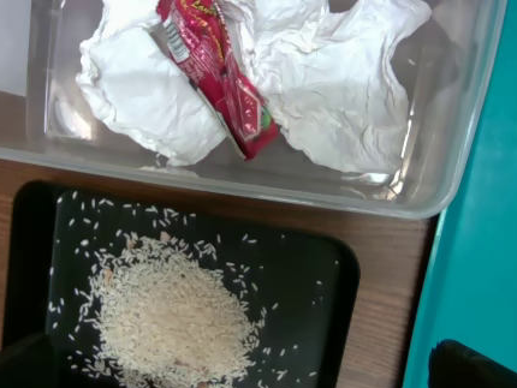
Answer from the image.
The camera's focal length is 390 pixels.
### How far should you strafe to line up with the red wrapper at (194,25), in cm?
3.5 cm left

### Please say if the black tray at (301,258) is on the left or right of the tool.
right

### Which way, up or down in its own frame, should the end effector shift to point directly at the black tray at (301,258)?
down

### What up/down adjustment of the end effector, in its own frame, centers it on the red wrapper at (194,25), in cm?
7.3 cm up

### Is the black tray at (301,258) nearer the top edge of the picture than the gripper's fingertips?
yes

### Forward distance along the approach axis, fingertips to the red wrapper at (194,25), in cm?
approx. 22.8 cm

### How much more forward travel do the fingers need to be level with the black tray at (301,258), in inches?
approx. 7.4 in

